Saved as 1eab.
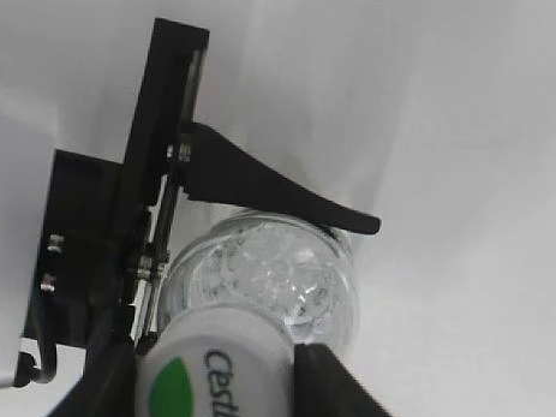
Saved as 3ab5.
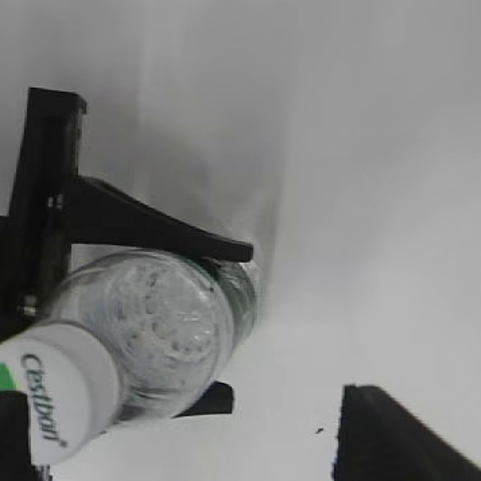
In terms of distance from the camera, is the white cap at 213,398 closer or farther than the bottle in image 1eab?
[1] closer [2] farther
1
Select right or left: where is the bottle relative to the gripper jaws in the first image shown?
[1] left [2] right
2
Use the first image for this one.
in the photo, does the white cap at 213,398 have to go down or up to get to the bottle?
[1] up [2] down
1
